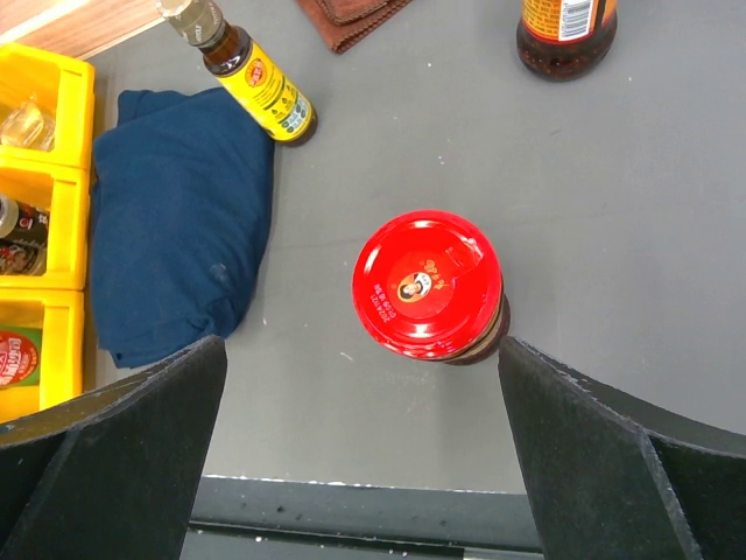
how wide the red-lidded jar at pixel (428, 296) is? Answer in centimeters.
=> Approx. 6.5 cm.
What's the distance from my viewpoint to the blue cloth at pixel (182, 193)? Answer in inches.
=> Approx. 14.8 in.
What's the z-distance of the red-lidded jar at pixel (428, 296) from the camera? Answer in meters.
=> Approx. 0.195 m.
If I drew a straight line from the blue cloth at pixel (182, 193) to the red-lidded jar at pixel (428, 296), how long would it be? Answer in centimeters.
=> Approx. 26.8 cm.
